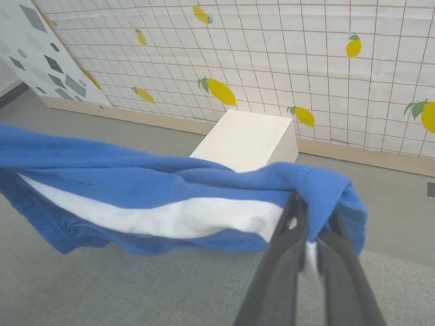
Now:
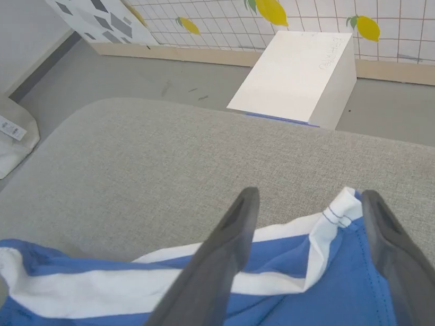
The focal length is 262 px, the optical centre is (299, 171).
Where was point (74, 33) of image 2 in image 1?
[21, 85]
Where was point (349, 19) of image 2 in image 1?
[289, 108]
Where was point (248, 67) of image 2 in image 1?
[201, 135]
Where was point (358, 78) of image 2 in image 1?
[300, 152]
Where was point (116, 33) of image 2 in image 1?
[70, 91]
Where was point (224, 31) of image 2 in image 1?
[178, 103]
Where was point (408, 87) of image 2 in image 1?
[341, 164]
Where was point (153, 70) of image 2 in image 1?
[104, 129]
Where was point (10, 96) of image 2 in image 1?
out of view
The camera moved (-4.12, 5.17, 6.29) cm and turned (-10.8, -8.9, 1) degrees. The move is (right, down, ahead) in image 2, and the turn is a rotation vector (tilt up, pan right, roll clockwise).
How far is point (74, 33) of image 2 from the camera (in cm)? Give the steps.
In image 1: (21, 85)
Lens distortion: too large to triangulate
Depth ~ 153.1 cm
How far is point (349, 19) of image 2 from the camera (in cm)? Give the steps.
In image 1: (289, 108)
Lens distortion: small
With the camera's turn undone = (289, 108) rotated by (10.8, 8.9, -1) degrees = (329, 52)
Parallax in y = 52 - 19 = 33 px
Pixels from centre = 52 - 171 = -119 px
Depth = (focal length * move down - pixels from centre * move ahead) / parallax = (262 * 5.17 - (-119) * 6.29) / 33 = (1354.54 - (-748.51)) / 33 = 2103.05 / 33 = 63.7 cm
